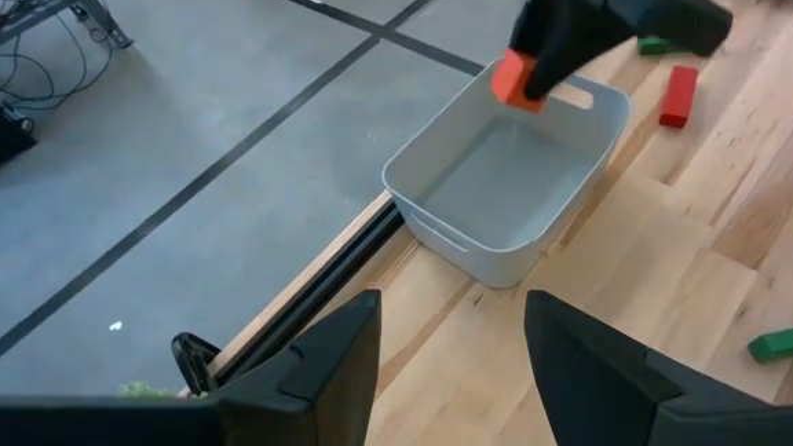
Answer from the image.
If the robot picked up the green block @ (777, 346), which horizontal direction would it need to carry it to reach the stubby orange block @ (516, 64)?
left

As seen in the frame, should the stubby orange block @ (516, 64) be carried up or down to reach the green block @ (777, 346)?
down

